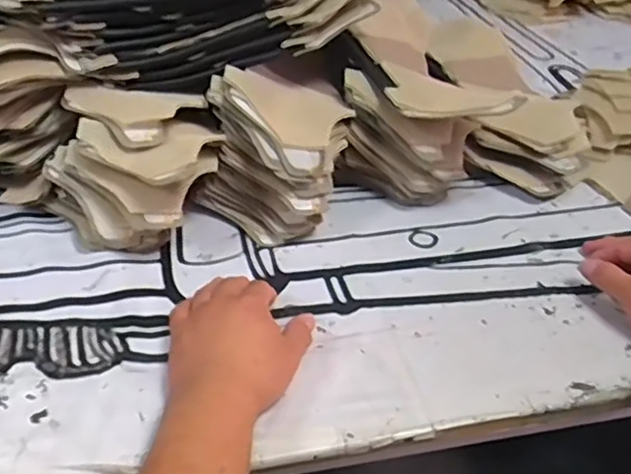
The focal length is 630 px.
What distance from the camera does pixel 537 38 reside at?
1.194 meters

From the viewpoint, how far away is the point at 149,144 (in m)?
0.616

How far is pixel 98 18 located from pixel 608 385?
1.934ft

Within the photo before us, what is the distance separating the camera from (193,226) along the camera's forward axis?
692 mm

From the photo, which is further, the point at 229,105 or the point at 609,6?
the point at 609,6

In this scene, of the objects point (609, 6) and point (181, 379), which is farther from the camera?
point (609, 6)

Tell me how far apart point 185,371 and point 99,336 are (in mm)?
136

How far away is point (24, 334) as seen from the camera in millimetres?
554

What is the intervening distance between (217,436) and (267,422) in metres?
0.083

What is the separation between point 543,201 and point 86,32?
21.35 inches

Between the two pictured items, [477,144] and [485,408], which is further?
[477,144]

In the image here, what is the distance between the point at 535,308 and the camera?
59.7 cm

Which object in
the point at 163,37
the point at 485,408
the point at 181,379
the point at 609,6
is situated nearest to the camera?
the point at 181,379

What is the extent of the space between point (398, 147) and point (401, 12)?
26.9cm

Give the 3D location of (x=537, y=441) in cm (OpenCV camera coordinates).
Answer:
(21.5, 19.7, 61.0)

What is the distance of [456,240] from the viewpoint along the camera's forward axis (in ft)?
2.243

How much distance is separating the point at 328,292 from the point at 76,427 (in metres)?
0.250

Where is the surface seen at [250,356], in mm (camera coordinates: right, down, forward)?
(-49, 90, 472)

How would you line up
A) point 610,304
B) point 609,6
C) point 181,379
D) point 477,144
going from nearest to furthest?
1. point 181,379
2. point 610,304
3. point 477,144
4. point 609,6

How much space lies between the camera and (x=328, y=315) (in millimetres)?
586

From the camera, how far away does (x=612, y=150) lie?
77.2 centimetres

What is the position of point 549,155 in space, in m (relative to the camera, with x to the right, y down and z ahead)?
(0.272, -0.095, 0.730)

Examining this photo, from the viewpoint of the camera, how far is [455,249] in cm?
67.5
